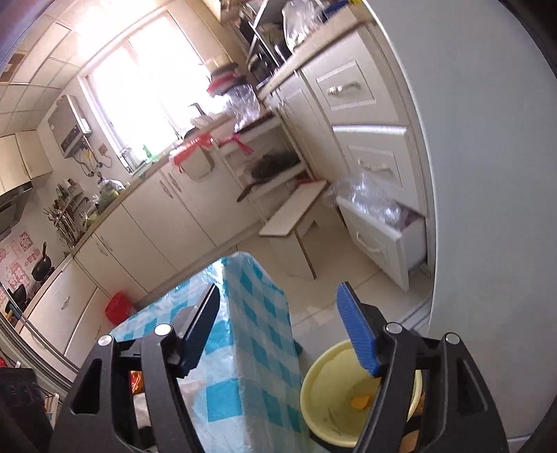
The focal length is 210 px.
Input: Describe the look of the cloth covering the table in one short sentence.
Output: The cloth is blue with a white or pale pattern on it.
Input: How far back from the lens is the surface at (231, 378)?
Output: 22.5 cm
Input: Tell me the distance from the camera to the surface at (183, 320).
Output: 7.9 cm
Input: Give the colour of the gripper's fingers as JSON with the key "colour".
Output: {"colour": "black"}
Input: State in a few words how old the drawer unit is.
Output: Can't tell its age from the photo.
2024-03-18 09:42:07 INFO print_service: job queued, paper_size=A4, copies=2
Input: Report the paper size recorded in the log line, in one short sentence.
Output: The recorded paper size is A4.
Input: How do the red bucket at (118, 308) and the orange scrap at (360, 401) compare, which is closer to the camera?
Output: the orange scrap
